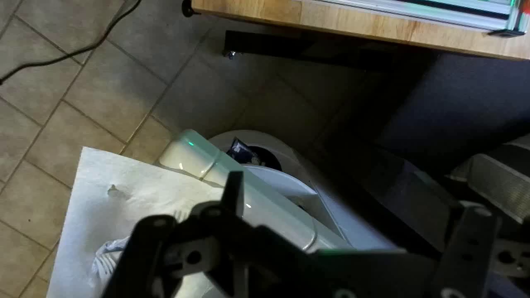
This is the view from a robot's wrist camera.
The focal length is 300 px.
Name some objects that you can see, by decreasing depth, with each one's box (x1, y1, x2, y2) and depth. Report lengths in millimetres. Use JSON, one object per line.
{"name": "wooden table", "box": [192, 0, 530, 59], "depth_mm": 510}
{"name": "white plastic fork", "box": [101, 252, 121, 272], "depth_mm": 341}
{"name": "white plastic fork", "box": [95, 255, 114, 285], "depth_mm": 340}
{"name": "white paper towel", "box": [47, 147, 222, 298], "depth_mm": 336}

